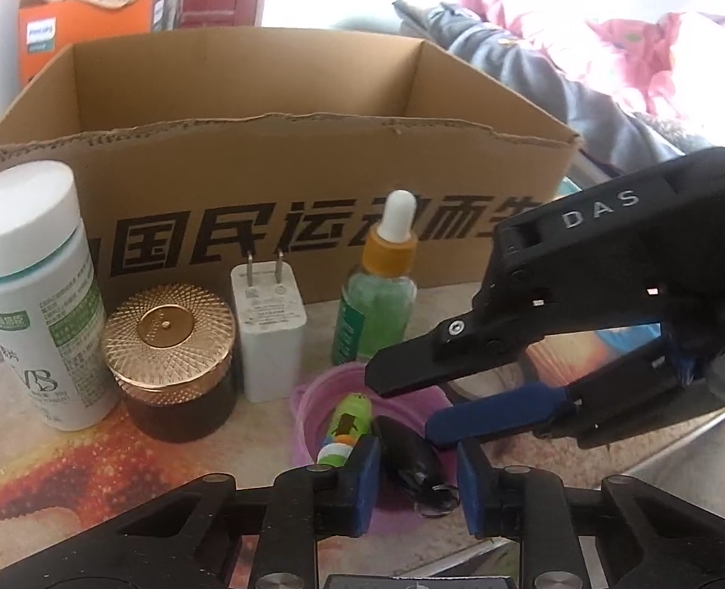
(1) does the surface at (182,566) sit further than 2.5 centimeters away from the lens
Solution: Yes
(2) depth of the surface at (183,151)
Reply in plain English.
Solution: From where the picture was taken, the surface at (183,151) is about 16.3 centimeters away.
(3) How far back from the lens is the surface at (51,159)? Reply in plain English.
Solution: Seen from the camera, the surface at (51,159) lies at a depth of 14.1 centimeters.
